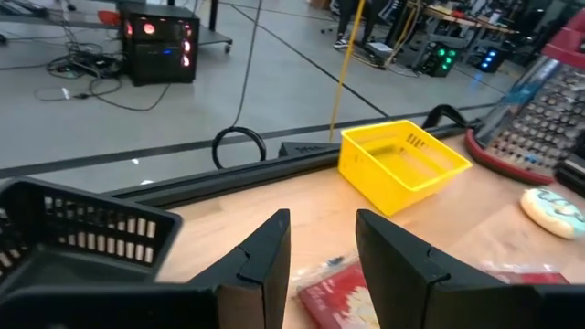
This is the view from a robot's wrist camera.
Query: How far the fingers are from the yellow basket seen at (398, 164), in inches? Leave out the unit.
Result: 14.0
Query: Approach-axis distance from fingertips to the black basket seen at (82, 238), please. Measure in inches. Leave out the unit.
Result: 3.3
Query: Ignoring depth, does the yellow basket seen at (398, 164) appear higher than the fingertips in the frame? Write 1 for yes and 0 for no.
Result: 1
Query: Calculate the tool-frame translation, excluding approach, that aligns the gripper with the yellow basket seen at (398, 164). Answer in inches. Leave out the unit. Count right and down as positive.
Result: (5.6, 3.5)
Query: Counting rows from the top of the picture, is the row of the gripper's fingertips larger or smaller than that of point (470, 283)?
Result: smaller
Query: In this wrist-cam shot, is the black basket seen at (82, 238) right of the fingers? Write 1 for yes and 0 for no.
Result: 0
